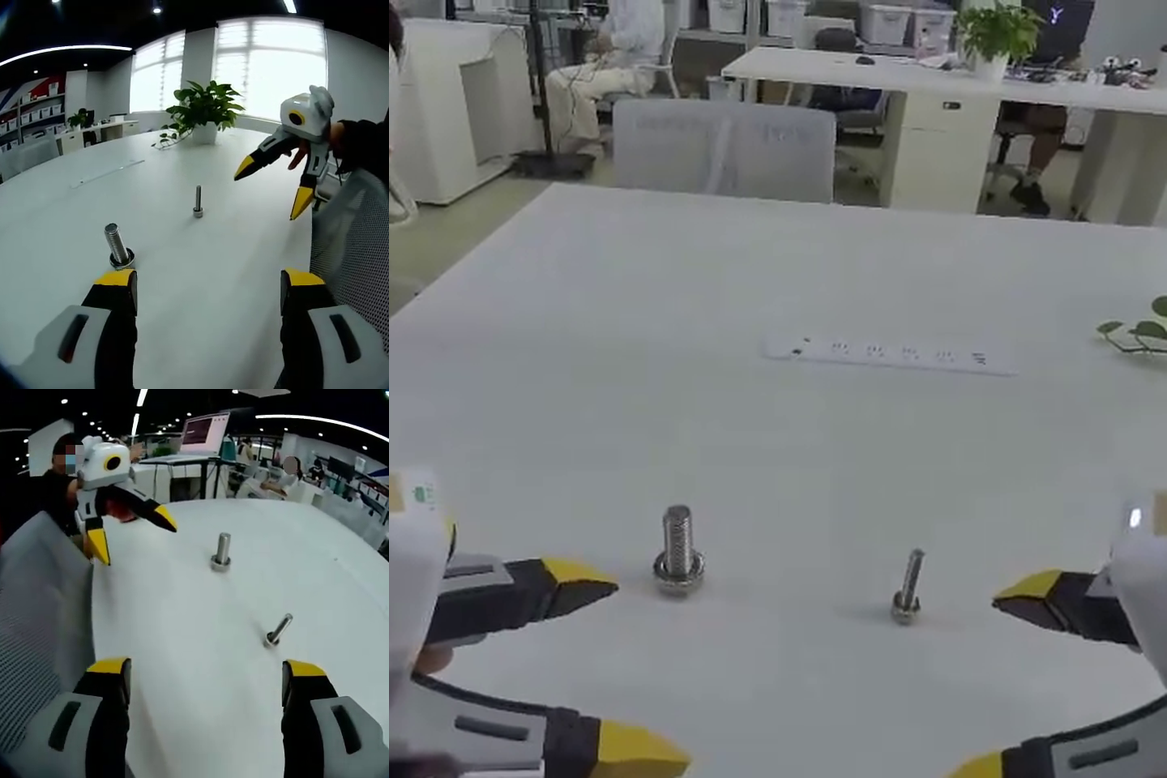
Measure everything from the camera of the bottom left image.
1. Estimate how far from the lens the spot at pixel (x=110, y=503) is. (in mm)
The depth is 248 mm.
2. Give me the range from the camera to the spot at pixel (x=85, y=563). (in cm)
Around 30.2 cm.
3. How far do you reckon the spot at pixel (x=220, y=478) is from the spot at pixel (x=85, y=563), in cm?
About 231.0 cm.
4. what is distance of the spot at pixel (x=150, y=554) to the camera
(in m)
0.336 m or so.
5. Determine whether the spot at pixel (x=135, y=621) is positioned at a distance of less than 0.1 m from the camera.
No
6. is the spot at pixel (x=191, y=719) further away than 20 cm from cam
No
